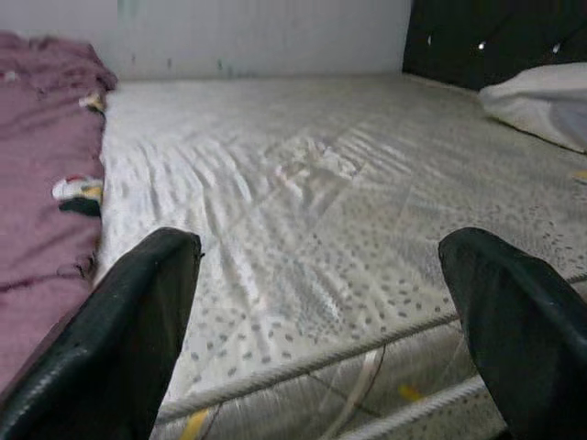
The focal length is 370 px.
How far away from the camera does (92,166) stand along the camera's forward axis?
23.67 inches

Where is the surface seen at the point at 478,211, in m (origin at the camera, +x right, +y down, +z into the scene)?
(0.264, -0.007, 0.537)

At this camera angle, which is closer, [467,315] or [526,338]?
[526,338]

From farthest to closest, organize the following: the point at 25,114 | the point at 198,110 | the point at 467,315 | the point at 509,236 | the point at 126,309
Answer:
the point at 198,110, the point at 25,114, the point at 509,236, the point at 467,315, the point at 126,309

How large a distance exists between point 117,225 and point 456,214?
458 mm

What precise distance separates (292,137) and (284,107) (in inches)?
10.71

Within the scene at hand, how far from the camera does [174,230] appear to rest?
0.304 feet

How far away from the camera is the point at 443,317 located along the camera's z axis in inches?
13.79

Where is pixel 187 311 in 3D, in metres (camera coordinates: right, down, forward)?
(-0.028, 0.024, 0.095)

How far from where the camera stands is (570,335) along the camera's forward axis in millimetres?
61

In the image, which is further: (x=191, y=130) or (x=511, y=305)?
(x=191, y=130)

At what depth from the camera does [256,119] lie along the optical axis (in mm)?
927

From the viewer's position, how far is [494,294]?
0.08 metres

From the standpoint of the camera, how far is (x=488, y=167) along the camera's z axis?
698 mm

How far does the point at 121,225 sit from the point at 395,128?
2.183 feet

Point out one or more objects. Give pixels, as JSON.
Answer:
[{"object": "dark panel", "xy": [495, 36]}]

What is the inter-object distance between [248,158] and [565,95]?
71.6 cm

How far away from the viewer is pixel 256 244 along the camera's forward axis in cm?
44.4
